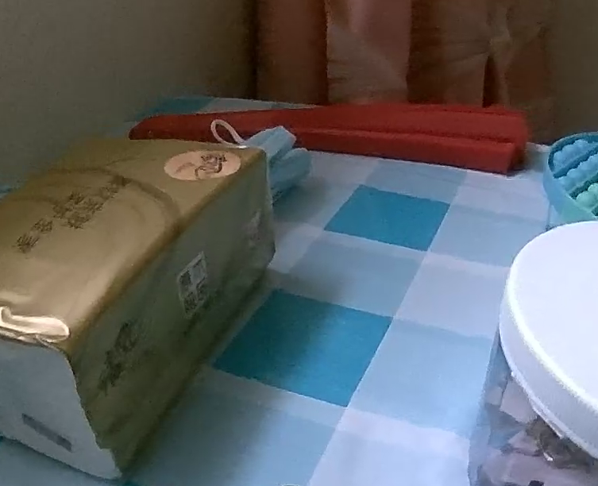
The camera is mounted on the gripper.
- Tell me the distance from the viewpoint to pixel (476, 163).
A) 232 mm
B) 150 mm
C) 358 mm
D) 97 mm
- C)
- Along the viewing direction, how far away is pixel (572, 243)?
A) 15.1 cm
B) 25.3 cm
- A)
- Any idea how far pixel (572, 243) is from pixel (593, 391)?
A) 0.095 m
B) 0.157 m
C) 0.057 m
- C)
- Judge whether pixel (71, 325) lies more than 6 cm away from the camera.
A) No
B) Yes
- B)
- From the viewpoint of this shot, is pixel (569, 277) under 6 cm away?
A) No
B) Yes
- A)
